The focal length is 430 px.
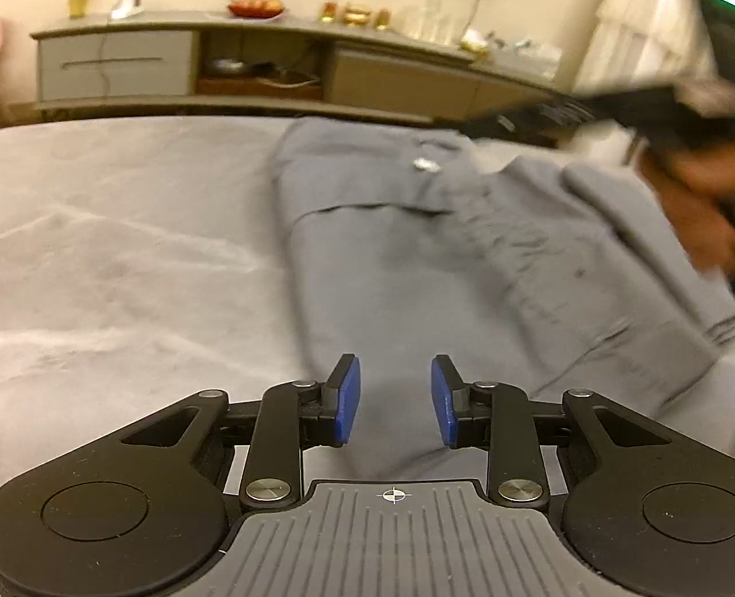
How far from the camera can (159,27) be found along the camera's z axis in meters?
1.11

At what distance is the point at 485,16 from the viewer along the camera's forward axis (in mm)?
1643

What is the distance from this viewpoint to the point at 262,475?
0.222 feet

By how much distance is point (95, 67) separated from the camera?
1126 mm

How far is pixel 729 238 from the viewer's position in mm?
152

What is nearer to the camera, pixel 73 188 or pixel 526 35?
pixel 73 188

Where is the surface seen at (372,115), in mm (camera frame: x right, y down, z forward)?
(11, -699, 1529)

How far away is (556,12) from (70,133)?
2.23 m

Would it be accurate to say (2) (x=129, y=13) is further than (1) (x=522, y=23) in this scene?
No

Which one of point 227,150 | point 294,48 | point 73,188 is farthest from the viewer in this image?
point 294,48

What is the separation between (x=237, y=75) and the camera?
1.42 meters

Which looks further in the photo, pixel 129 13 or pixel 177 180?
pixel 129 13

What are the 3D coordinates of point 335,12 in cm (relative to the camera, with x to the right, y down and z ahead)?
(-15.9, -118.8, 149.7)

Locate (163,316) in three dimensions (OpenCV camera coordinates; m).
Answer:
(-0.122, 0.012, 0.234)

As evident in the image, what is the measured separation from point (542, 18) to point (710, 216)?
2.17 metres

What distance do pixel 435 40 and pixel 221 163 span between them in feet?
5.11

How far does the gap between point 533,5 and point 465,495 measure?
229.1cm

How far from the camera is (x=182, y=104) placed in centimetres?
133.2

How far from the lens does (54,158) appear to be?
1.092 ft

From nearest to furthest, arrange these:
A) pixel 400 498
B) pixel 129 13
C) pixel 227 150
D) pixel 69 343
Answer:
1. pixel 400 498
2. pixel 69 343
3. pixel 227 150
4. pixel 129 13

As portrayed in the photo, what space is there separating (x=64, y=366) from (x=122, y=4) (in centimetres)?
167.2

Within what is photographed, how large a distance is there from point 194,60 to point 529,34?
1.60m

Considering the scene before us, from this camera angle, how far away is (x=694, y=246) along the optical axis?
16.7 centimetres
